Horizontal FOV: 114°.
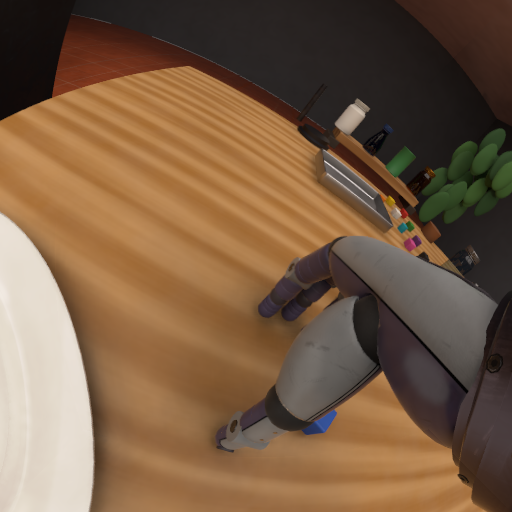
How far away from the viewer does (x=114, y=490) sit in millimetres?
81

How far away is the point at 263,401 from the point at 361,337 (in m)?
0.058

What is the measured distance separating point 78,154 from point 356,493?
1.341 feet

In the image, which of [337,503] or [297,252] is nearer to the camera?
[337,503]

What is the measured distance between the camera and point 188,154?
0.297 metres

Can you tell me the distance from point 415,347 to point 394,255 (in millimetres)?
41

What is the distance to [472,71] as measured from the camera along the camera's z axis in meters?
2.884

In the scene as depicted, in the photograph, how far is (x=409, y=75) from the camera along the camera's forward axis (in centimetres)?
375.3

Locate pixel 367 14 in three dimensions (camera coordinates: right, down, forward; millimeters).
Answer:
(2197, -4758, 3090)

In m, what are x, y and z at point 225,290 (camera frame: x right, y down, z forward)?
(-0.025, 0.028, 0.207)

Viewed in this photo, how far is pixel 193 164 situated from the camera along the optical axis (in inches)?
11.39

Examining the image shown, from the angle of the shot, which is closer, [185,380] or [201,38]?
[185,380]

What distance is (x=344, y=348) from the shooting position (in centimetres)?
7.3

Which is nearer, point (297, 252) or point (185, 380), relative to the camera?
point (185, 380)

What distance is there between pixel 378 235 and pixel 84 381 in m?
0.523

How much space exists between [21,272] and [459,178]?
2377 millimetres

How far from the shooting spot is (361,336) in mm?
73

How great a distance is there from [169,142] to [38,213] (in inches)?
7.57

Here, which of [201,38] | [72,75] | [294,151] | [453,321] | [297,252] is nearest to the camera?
[453,321]

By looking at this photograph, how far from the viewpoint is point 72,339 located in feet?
0.348

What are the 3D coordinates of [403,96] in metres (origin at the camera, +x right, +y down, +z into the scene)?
(3.164, -3.421, 4.112)

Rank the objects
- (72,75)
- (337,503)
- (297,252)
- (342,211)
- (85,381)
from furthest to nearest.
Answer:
(72,75)
(342,211)
(297,252)
(337,503)
(85,381)

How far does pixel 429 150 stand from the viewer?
474.8 centimetres
